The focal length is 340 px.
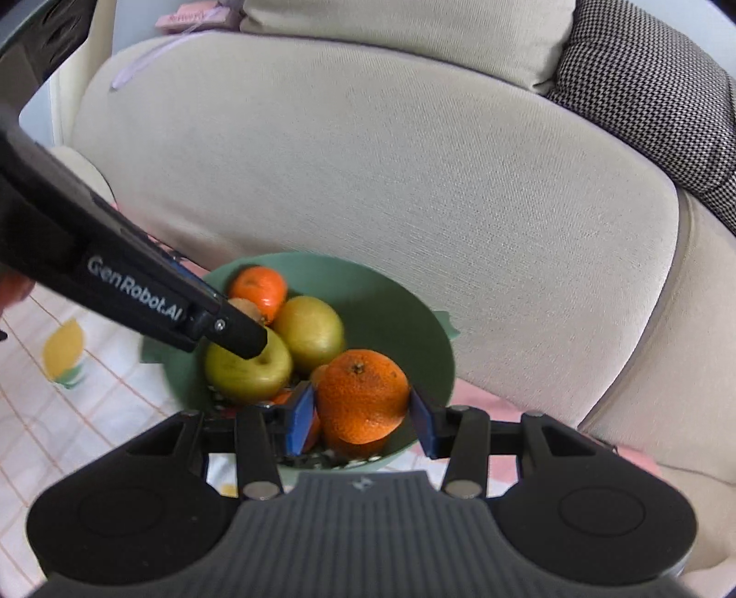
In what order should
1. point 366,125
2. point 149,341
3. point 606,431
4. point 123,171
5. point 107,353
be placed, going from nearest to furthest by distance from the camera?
point 149,341
point 107,353
point 366,125
point 606,431
point 123,171

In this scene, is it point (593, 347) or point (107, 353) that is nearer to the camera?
point (107, 353)

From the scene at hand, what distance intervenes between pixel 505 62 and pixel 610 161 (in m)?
0.151

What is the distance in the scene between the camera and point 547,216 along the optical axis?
0.276 meters

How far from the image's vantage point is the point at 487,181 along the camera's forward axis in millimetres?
281

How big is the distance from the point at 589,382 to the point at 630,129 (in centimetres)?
28.9

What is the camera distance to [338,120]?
0.299 m

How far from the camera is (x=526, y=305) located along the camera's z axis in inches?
11.95

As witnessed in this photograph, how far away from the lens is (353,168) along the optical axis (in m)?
0.307

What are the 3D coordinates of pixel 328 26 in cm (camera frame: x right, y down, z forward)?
(-4.1, -32.5, 29.4)

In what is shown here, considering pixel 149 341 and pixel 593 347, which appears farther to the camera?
pixel 593 347

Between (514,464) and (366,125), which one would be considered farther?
(366,125)

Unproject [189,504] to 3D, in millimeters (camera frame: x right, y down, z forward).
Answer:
(-31, 35, 48)

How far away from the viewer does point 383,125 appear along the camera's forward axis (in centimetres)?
29.1

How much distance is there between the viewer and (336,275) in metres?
0.298

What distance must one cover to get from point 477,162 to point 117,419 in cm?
37.6

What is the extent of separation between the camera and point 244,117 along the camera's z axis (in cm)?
32.0

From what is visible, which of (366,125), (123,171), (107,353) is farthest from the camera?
(123,171)

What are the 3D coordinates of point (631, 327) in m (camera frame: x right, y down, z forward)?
(0.279, 0.018, 0.279)

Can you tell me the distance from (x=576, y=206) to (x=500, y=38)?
0.197 m

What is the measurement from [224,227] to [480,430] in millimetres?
364

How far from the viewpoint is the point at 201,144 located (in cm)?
34.0

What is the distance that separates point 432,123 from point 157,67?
0.405m
